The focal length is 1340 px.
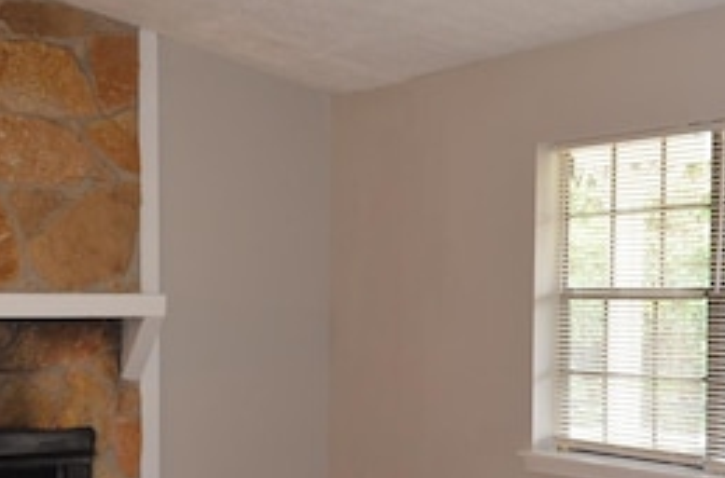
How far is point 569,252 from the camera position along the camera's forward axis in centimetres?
462

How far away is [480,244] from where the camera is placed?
4.88 metres

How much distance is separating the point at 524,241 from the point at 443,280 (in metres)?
0.48

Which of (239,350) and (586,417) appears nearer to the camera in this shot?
(586,417)

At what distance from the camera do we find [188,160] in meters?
5.41

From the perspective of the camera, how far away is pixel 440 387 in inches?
199

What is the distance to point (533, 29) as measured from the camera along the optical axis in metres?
4.48

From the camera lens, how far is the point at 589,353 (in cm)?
452

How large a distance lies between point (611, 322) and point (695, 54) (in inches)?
36.0

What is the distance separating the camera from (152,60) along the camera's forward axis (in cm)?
532

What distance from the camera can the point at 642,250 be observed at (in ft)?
14.1

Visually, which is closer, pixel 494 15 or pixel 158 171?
pixel 494 15

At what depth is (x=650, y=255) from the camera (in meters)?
4.28

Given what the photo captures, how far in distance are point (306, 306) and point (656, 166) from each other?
1.91 metres

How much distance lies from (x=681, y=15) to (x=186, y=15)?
6.11 ft

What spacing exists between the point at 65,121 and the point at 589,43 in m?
1.99

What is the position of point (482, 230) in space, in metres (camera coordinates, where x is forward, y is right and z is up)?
(4.87, 0.44, 0.03)

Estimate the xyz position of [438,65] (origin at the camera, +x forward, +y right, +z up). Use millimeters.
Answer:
(5038, 280, 638)

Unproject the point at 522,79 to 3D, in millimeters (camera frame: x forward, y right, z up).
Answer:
(4726, 554, 550)

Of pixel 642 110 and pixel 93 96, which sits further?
pixel 93 96

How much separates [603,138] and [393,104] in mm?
1178
